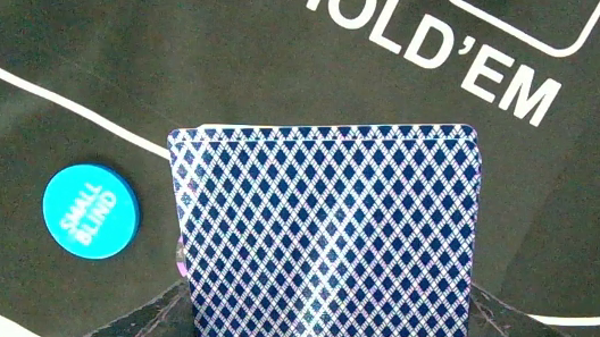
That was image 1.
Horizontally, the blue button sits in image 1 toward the left.
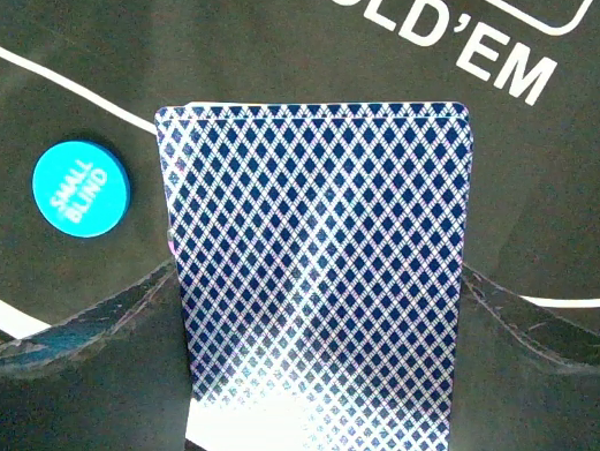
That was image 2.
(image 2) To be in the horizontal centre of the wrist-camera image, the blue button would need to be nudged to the right.
